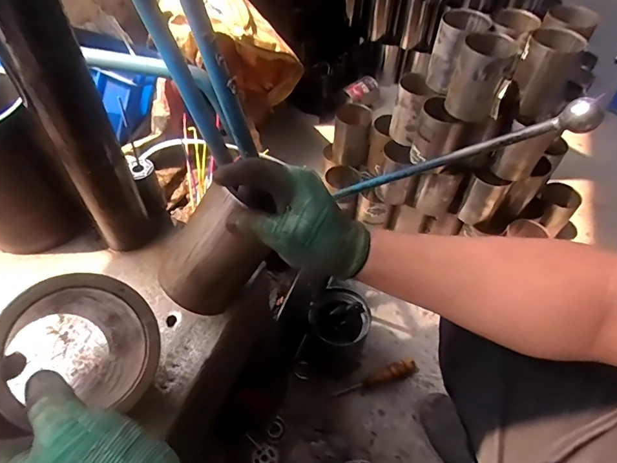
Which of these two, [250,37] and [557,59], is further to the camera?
[250,37]

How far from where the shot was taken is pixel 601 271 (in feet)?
1.215

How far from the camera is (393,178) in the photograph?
1.701 feet

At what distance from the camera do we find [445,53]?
815mm

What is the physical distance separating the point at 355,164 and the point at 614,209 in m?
0.745

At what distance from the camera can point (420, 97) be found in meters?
0.863

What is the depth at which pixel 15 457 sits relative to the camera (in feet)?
0.798

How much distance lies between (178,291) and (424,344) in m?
0.663

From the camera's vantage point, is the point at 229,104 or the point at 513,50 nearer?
the point at 229,104

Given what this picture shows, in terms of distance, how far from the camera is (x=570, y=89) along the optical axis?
0.866 m

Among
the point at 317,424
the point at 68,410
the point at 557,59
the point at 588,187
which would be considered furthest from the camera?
the point at 588,187

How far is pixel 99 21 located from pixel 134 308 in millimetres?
1011

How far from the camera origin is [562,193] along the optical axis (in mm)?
1063

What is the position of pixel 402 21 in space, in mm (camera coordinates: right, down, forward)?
(308, -692, 1403)

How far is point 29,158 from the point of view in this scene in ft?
1.520

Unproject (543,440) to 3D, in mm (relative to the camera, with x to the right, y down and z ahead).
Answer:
(233, 207, 427)

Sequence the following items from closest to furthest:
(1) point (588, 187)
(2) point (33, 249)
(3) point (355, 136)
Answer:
1. (2) point (33, 249)
2. (3) point (355, 136)
3. (1) point (588, 187)

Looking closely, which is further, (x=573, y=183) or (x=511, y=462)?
(x=573, y=183)

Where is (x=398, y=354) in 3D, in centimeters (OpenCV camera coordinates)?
(19.8, 27.0, 93.4)

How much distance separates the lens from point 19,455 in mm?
244

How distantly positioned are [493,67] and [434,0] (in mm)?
753

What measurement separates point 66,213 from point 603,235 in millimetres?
1244

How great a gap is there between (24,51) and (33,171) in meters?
0.177
